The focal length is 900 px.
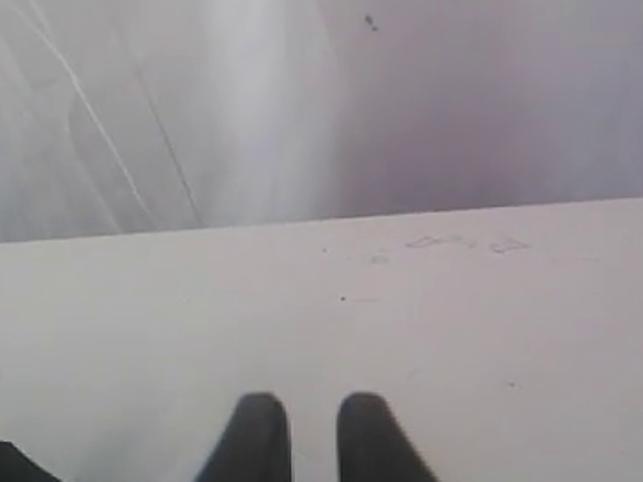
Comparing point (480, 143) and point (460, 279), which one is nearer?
point (460, 279)

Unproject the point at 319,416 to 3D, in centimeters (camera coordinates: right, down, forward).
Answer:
(0.0, 2.1, 11.0)

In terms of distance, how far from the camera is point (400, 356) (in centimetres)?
46.3

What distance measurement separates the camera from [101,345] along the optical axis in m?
0.543

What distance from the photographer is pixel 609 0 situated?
524mm

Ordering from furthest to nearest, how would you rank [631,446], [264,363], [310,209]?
[310,209]
[264,363]
[631,446]

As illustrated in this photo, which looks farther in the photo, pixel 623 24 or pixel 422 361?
pixel 623 24

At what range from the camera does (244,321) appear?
0.521m

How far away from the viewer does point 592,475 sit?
1.245 ft

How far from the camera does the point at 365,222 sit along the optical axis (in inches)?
21.90

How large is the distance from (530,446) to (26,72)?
48.2 centimetres

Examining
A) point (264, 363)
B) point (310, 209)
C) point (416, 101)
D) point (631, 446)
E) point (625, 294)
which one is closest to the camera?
point (631, 446)

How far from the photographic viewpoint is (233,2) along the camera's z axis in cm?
59.4

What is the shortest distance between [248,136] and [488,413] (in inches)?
12.54

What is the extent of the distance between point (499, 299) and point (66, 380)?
0.254 m

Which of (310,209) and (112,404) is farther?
(310,209)

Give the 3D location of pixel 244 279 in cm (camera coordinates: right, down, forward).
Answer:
(-4.7, 2.4, 55.1)

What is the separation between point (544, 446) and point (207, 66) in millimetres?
365

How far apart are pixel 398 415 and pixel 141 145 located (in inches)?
14.20

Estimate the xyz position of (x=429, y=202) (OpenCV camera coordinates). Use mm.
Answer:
(78, -28, 656)

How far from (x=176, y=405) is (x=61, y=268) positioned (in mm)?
186

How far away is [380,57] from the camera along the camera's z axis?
0.588 m

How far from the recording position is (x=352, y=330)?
0.487 m
